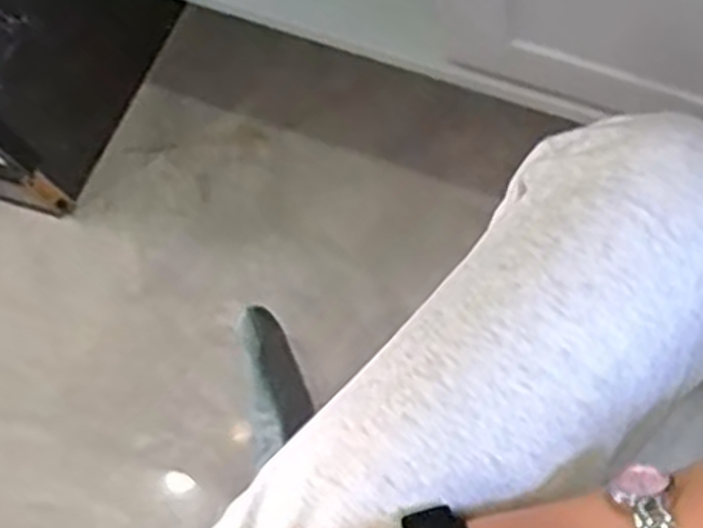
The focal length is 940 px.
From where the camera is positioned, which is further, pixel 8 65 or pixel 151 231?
pixel 151 231

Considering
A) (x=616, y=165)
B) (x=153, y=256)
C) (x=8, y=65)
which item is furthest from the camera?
(x=153, y=256)

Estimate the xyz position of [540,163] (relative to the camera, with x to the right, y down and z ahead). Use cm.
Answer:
(9.4, -4.9, 45.5)

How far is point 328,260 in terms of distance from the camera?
2.847 ft

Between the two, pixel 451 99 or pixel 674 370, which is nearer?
pixel 674 370

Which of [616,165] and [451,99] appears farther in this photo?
[451,99]

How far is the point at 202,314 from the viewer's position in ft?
2.910

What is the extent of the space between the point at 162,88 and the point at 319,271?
249 millimetres

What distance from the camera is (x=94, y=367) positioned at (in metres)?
0.906

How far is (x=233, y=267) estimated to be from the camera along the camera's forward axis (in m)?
0.894

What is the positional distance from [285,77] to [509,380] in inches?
23.45

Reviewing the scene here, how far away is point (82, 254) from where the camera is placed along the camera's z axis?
0.926 m

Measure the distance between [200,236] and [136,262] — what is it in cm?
6.1

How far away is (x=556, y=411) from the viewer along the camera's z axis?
403 millimetres

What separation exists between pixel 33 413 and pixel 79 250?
151 mm

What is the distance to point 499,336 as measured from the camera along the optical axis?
407 millimetres

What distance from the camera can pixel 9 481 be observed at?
86.7 centimetres

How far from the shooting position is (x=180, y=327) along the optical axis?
892mm

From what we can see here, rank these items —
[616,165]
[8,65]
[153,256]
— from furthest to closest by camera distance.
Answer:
[153,256] > [8,65] > [616,165]

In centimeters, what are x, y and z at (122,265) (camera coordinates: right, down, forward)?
(-20.4, 0.0, 91.2)

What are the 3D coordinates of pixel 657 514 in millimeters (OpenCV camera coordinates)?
(128, 105, 380)

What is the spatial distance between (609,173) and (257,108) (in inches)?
23.10

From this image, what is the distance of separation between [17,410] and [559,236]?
63.2 centimetres
